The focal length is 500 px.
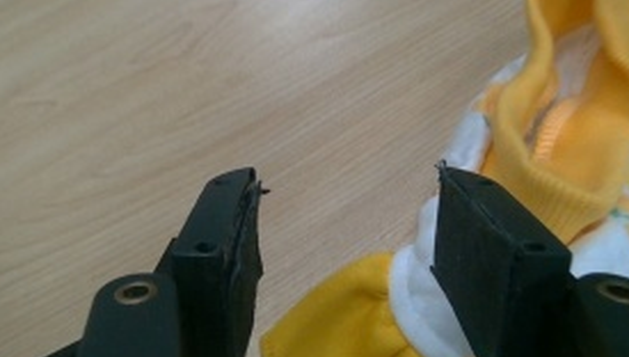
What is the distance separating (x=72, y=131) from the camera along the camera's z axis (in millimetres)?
211

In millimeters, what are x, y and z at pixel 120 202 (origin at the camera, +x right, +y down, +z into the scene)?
(-76, 9, 190)

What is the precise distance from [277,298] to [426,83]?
11.0 centimetres

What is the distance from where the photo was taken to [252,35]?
23.4 cm

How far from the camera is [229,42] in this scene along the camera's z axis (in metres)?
0.232

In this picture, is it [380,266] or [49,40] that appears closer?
[380,266]

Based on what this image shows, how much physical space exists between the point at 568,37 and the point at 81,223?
19.0 centimetres

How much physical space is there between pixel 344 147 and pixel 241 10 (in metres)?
0.097

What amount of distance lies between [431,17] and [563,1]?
6.8 centimetres

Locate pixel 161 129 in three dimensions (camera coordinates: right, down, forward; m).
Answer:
(-0.065, -0.021, 0.208)

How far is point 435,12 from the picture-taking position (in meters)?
0.233

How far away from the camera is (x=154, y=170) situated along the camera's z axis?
197 mm

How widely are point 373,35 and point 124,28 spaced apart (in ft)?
0.402

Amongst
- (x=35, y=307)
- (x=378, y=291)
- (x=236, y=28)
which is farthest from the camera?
(x=236, y=28)

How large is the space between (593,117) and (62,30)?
0.239 m

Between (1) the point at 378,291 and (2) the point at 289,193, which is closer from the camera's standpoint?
(1) the point at 378,291

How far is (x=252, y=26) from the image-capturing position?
0.779ft

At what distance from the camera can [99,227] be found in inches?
7.29

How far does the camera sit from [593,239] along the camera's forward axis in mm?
135

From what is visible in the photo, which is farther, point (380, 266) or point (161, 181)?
point (161, 181)

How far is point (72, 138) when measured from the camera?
209 millimetres

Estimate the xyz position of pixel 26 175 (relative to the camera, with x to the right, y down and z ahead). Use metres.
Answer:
(-0.119, -0.001, 0.200)

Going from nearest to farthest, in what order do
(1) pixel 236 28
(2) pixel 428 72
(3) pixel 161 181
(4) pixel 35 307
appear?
1. (4) pixel 35 307
2. (3) pixel 161 181
3. (2) pixel 428 72
4. (1) pixel 236 28
